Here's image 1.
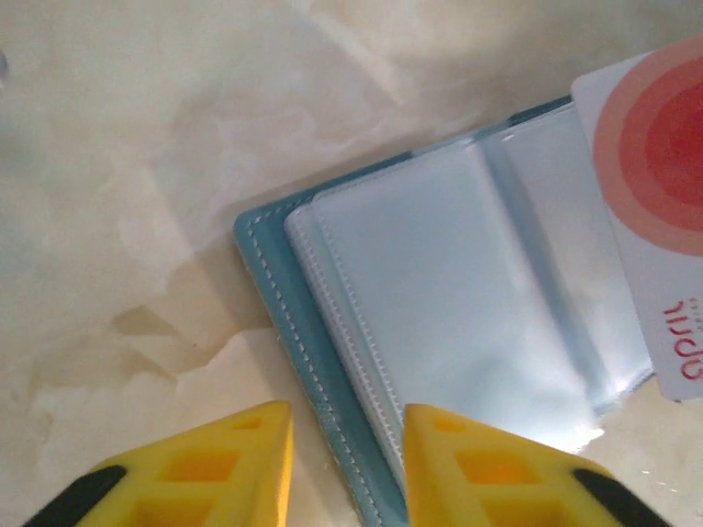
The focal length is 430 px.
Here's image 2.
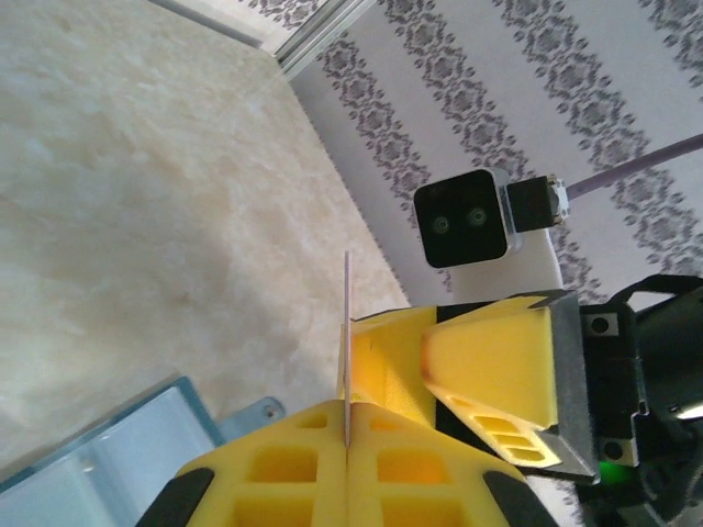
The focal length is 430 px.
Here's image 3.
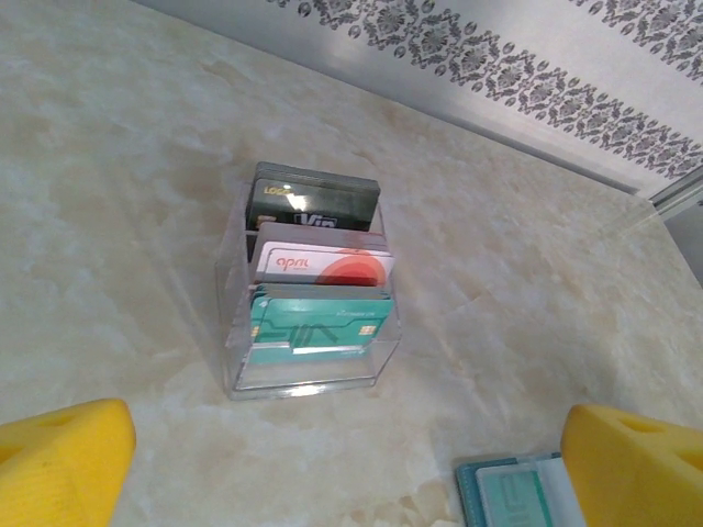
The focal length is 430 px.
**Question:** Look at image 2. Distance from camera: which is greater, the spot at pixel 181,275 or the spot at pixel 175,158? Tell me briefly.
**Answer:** Farther: the spot at pixel 175,158

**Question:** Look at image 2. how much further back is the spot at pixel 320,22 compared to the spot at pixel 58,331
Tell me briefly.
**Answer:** It's 456mm deeper.

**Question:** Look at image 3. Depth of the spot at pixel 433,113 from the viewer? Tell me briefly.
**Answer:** 572mm or so.

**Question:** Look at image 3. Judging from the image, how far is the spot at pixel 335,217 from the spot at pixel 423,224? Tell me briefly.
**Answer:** Estimated: 163mm.

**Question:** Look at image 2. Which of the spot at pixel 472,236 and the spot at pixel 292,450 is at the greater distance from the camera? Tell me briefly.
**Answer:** The more distant is the spot at pixel 472,236.

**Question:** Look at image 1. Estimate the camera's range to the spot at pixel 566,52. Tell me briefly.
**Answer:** The camera is 169mm from the spot at pixel 566,52.

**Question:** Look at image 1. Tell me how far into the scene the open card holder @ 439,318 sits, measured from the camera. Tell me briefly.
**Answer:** Roughly 121mm.

